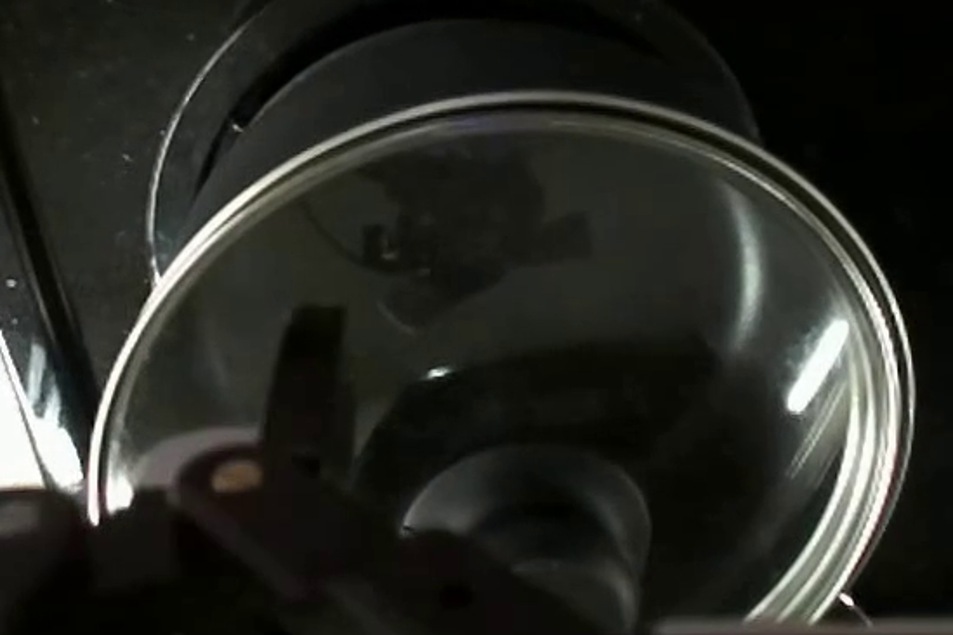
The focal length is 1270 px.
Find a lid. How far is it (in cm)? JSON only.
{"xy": [601, 283], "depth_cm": 37.7}
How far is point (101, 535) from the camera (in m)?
0.11
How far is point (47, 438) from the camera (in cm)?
39.7
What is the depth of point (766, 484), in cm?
36.8
